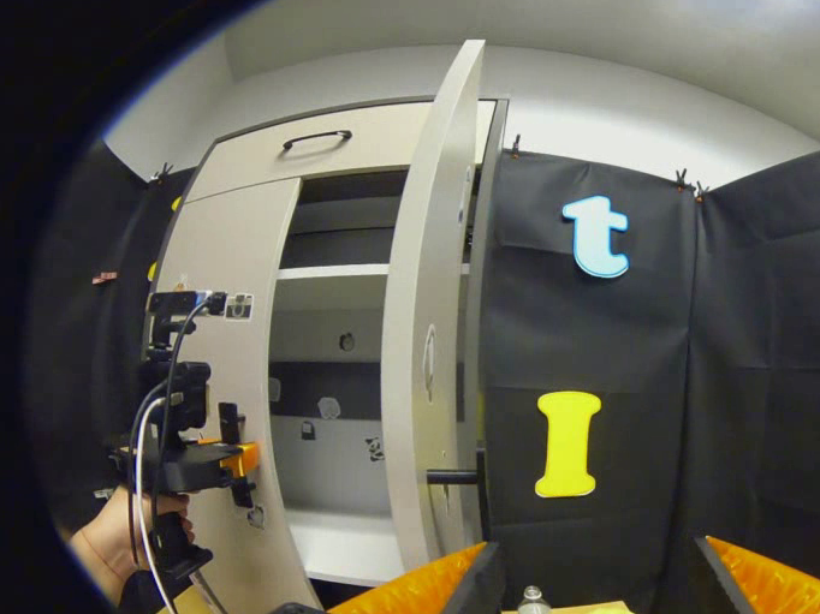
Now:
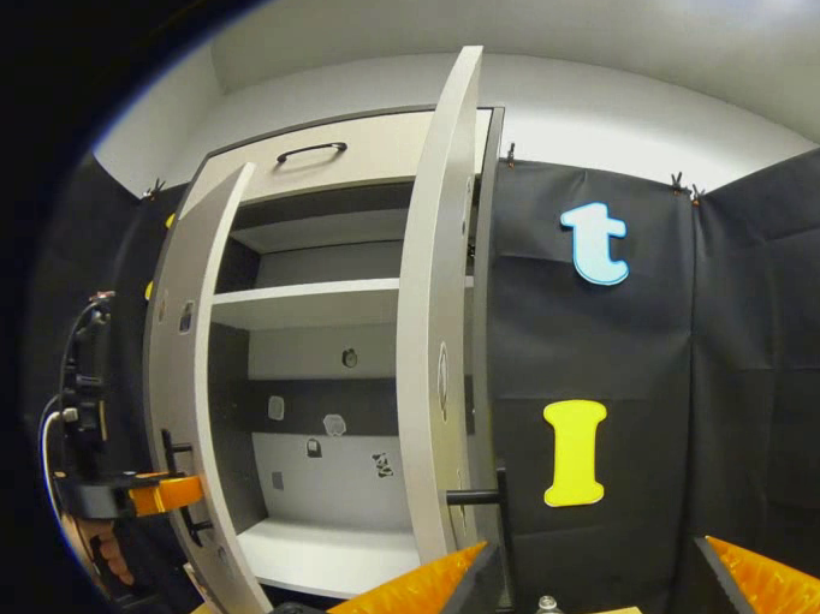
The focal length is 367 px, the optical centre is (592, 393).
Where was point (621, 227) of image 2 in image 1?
[622, 221]
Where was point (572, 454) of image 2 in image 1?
[565, 445]
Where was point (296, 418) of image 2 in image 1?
[291, 401]
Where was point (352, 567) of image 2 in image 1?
[340, 551]
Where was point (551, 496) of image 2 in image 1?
[542, 487]
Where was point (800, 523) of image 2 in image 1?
[790, 523]
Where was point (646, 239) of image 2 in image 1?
[647, 234]
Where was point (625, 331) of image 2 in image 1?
[623, 324]
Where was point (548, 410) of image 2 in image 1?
[542, 400]
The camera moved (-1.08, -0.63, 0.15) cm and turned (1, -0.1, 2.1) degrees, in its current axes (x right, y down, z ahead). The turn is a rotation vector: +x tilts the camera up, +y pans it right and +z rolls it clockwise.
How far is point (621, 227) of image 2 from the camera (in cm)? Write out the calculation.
In image 1: (622, 221)
Lens distortion: too large to triangulate
Estimated depth: about 80.6 cm
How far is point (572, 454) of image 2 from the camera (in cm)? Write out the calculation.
In image 1: (565, 445)
Lens distortion: too large to triangulate
Estimated depth: about 80.3 cm
